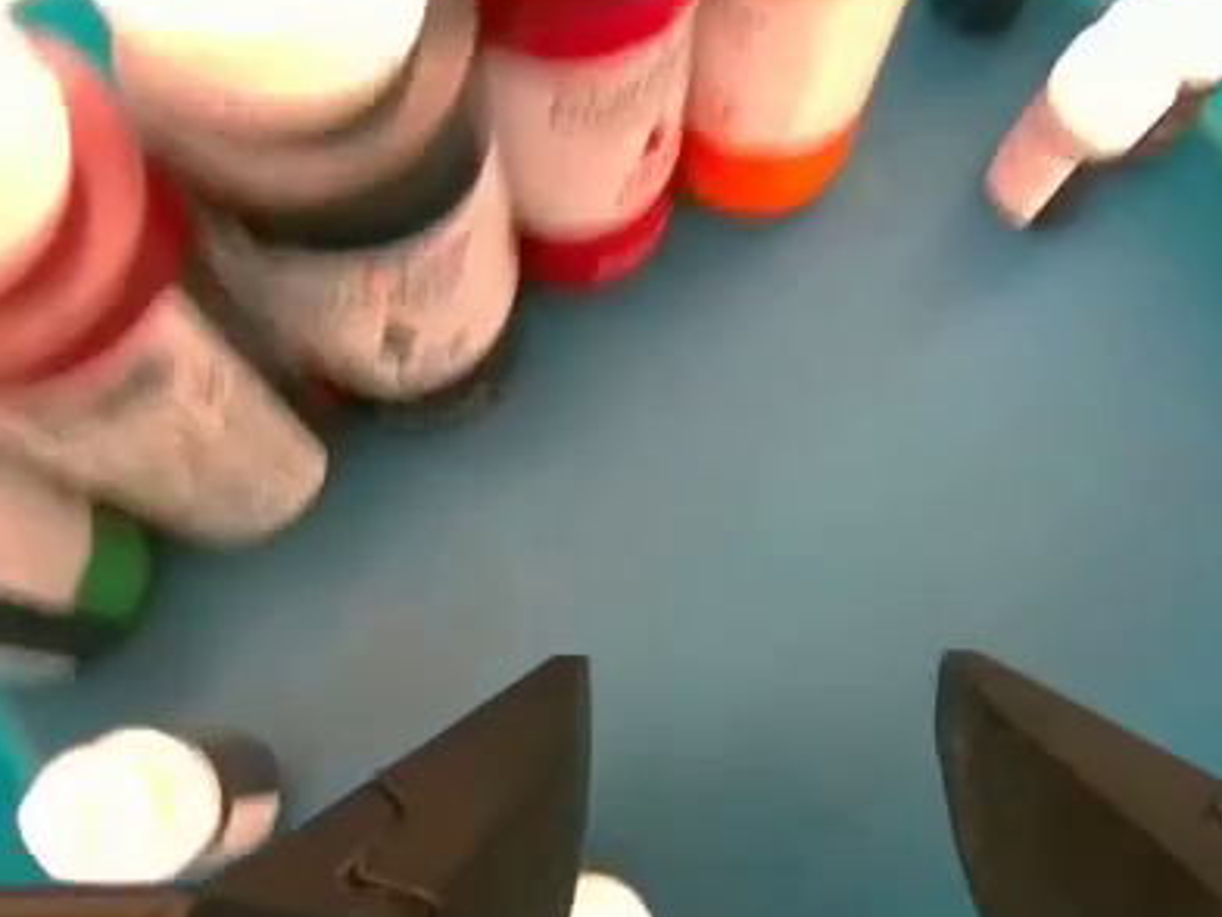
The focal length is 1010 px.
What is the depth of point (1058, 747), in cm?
8.0
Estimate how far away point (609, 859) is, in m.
0.16
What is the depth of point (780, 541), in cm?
17.2
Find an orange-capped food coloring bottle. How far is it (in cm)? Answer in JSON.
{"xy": [802, 14], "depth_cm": 13.1}
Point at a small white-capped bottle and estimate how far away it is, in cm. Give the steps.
Location: (1098, 107)
Edges: (995, 202), (1167, 30)
Size in pixels = sqrt((1167 - 995)**2 + (202 - 30)**2) = 243 px
Physical size ~ 4.0 cm
Distance = focal length * physical size / size in pixels = 1010 * 4.0 / 243 = 16.6 cm
